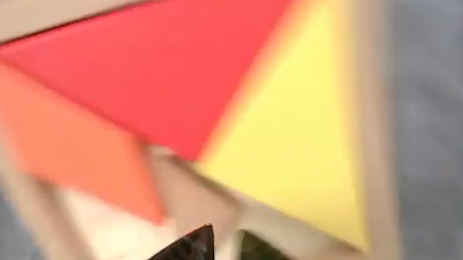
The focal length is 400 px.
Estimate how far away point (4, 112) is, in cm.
11.9
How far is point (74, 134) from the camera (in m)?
0.121
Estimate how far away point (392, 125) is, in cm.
13.7
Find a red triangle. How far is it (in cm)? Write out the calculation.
Position in the image: (158, 66)
Endpoints: (152, 1), (196, 158)
Span in pixels = √((196 - 152)² + (158 - 1)²) = 163 px
Actual span ≈ 4.6 cm
Distance = focal length × actual span / span in pixels = 400 × 4.6 / 163 = 11.3 cm
